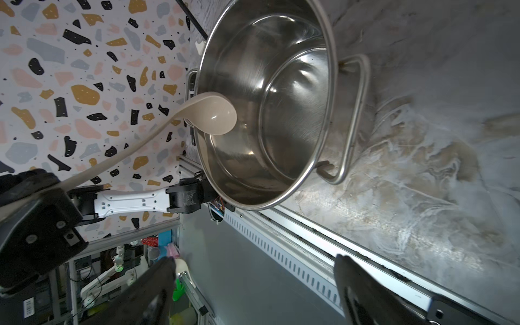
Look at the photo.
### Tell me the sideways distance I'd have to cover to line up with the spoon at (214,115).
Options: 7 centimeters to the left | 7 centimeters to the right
7 centimeters to the left

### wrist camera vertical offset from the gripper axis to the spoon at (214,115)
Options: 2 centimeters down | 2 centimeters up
2 centimeters up

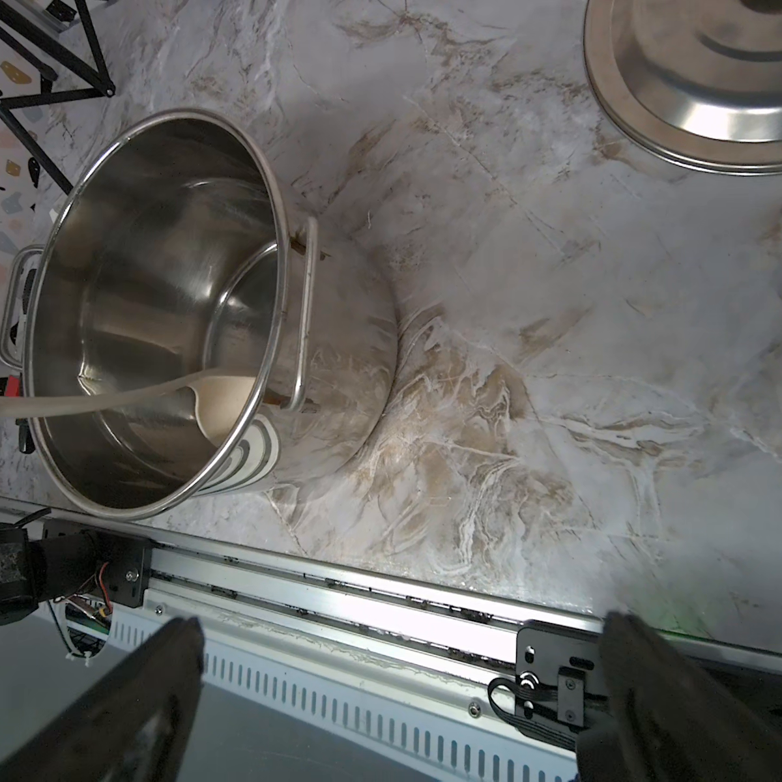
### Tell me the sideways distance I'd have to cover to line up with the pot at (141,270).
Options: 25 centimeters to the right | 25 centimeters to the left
25 centimeters to the left

